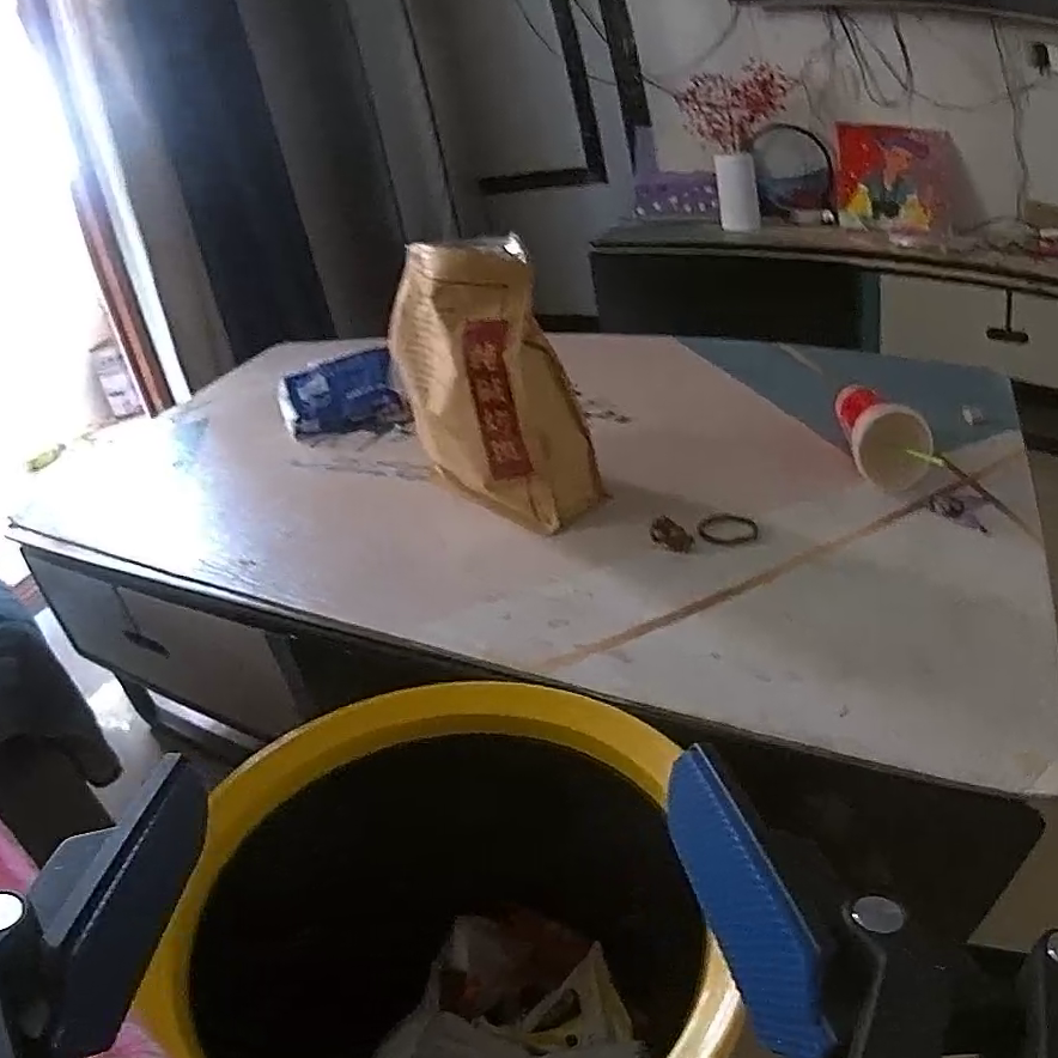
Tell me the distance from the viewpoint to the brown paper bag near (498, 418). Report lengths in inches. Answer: About 23.9 in from the camera.
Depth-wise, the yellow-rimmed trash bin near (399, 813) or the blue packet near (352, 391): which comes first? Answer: The yellow-rimmed trash bin is closer to the camera.
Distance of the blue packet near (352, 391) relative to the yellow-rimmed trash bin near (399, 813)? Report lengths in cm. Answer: Around 68.5 cm.
